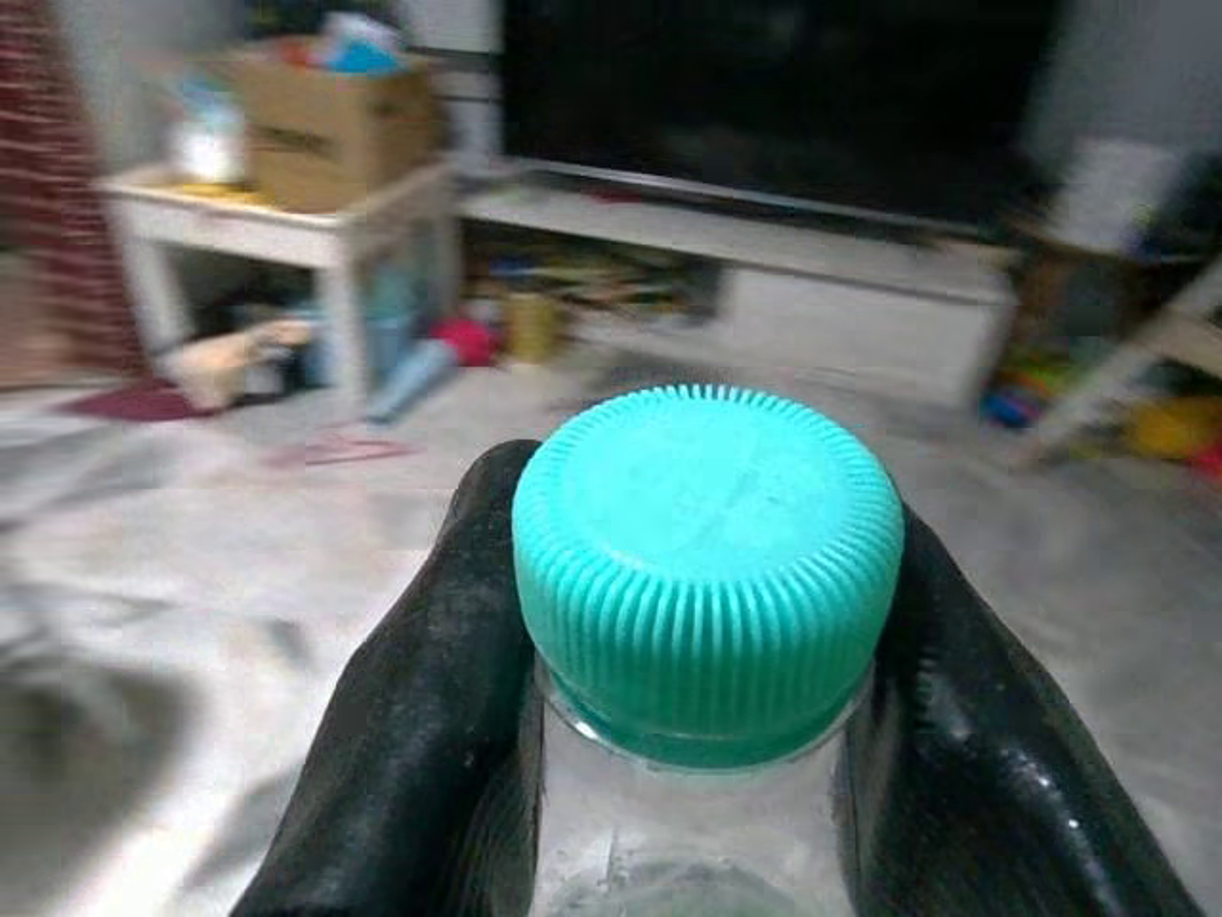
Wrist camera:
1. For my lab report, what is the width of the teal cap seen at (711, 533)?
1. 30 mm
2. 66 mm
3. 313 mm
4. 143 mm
1.
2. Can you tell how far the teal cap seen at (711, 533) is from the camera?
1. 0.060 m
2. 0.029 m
1.
